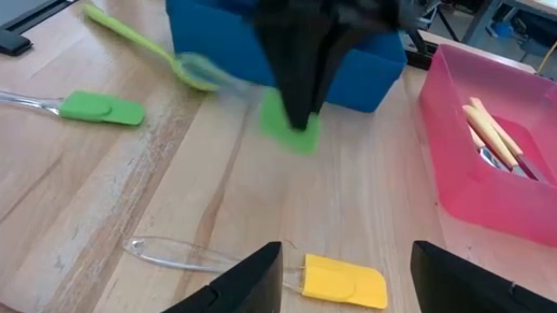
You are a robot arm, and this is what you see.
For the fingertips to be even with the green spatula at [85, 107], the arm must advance 19 cm.
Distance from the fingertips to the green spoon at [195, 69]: 31 cm.
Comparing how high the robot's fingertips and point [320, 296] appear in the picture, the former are higher.
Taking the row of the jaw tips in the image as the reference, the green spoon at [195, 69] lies above it.
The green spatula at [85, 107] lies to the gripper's left.
